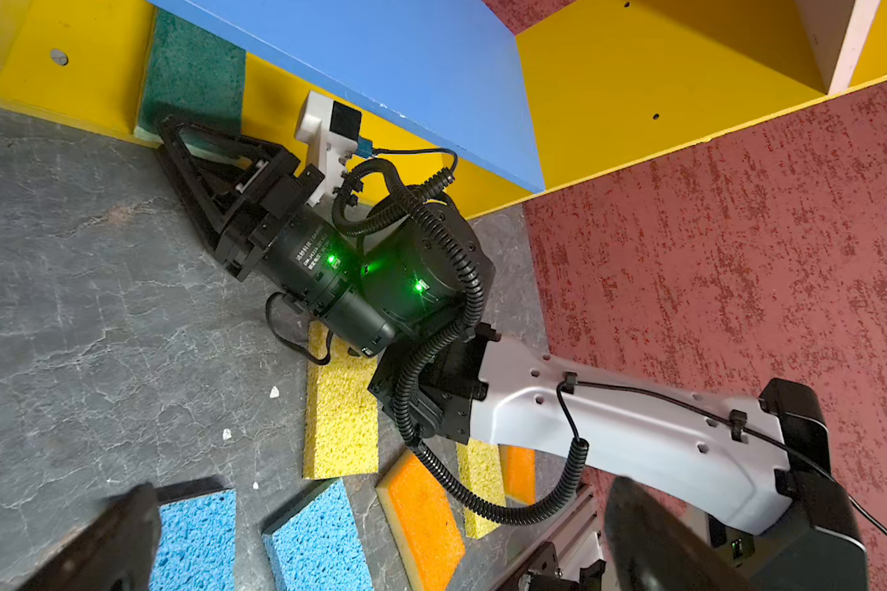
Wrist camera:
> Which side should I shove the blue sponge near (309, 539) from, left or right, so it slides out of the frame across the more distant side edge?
Left.
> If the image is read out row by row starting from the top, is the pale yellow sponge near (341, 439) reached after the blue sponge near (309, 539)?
No.
